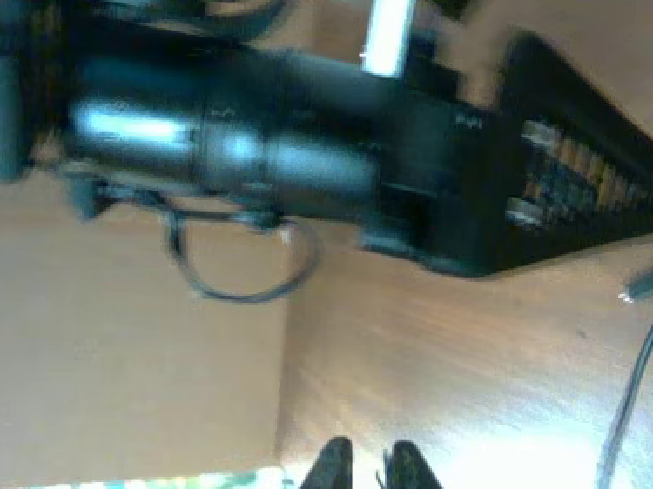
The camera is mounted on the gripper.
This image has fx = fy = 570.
1. What's the length of the vector from the surface at (82, 11) to the surface at (171, 14)?
Around 2.7 cm.
2. How far back from the lens is the surface at (549, 288)?
Around 40.0 cm.
3. Estimate how far from the lens the surface at (272, 279) is.
Around 96.5 cm.
4. What is the distance between the camera and the surface at (176, 425)?
Around 92.0 cm.
5. How far do you reckon the surface at (359, 187) is from the surface at (47, 21)?
Around 9.8 cm.
6. Tell me the distance from the camera to the surface at (47, 21).
Around 16.5 cm.
7. Estimate depth: the surface at (171, 14).
Around 16.5 cm.
